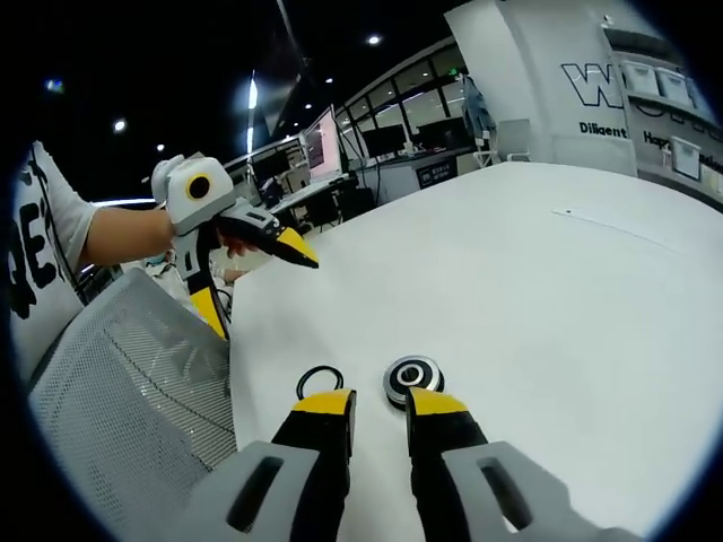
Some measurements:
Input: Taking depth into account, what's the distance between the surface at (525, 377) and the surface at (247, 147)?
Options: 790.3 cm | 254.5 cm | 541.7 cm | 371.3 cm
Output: 541.7 cm
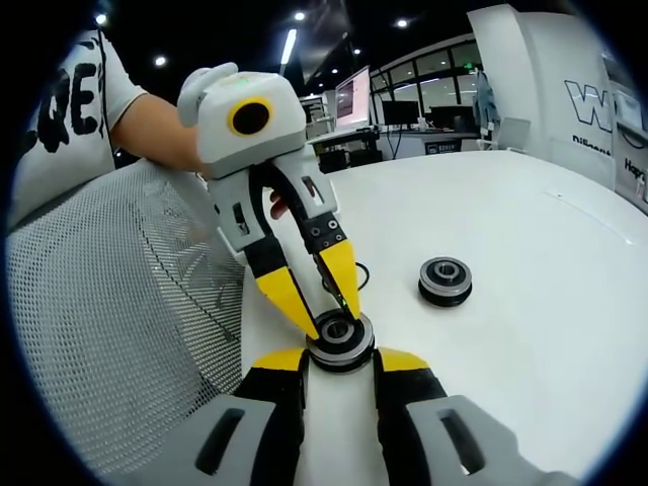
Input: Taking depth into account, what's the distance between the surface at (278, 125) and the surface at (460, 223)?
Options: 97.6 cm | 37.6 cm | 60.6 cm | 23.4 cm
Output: 23.4 cm
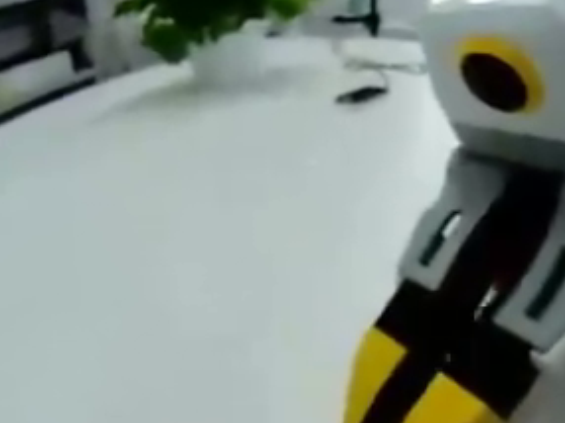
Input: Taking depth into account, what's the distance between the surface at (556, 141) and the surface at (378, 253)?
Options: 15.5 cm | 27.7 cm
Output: 15.5 cm
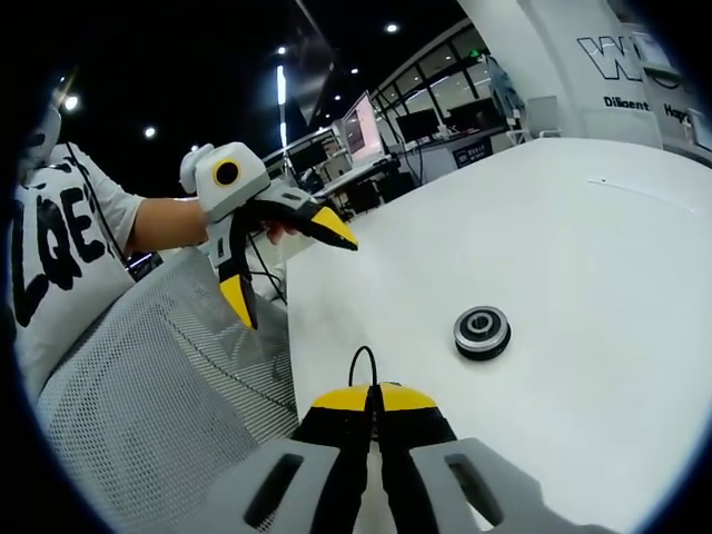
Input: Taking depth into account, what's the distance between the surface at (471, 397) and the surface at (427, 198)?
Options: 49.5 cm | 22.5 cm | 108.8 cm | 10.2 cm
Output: 49.5 cm
